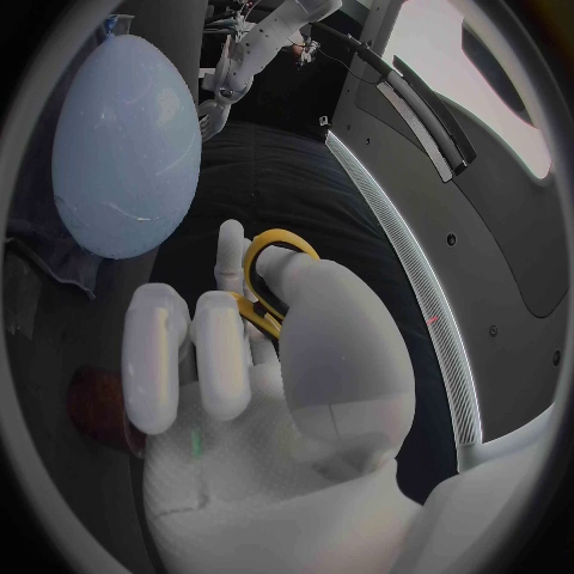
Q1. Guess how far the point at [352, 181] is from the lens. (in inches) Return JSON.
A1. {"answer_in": 71.6}

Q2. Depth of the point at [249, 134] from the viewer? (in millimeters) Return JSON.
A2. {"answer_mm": 1710}

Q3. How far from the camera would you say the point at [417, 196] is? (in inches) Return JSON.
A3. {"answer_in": 41.6}

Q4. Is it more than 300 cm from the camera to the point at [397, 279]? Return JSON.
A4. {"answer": false}

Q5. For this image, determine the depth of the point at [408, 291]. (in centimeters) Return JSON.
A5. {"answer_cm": 114.0}

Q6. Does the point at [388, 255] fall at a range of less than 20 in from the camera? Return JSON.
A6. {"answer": false}

